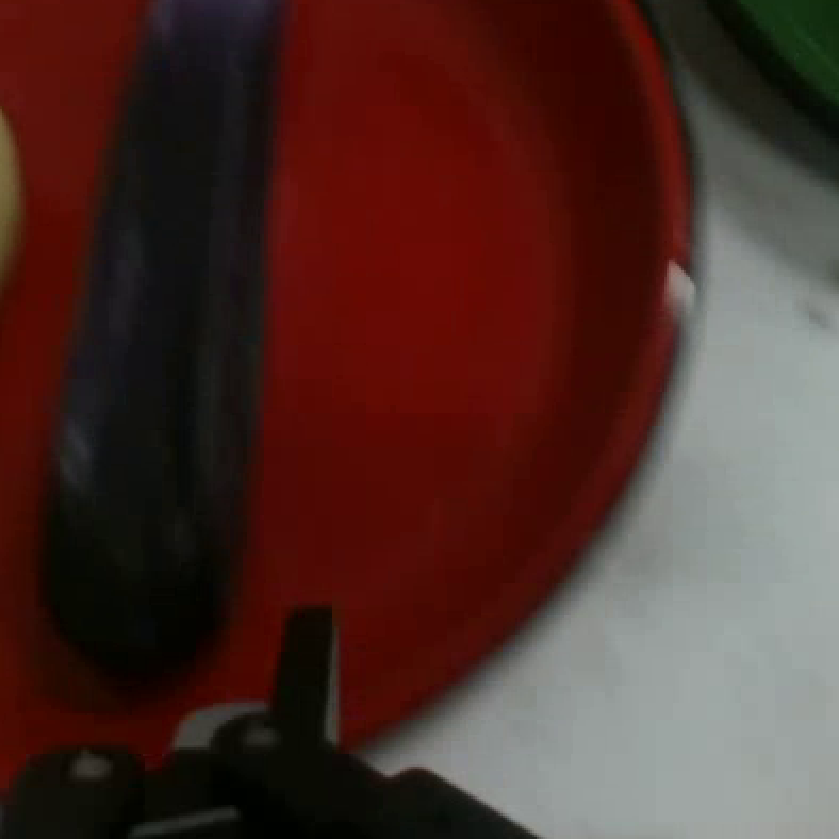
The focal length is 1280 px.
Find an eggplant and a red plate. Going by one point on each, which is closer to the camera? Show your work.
Eggplant: at (152, 456), depth ≈ 26.8 cm
Red plate: at (482, 199), depth ≈ 30.6 cm
Comparison: 26.8 < 30.6
Closer: eggplant
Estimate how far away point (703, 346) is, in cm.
29.5
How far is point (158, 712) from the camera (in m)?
0.28
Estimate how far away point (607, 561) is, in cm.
28.5
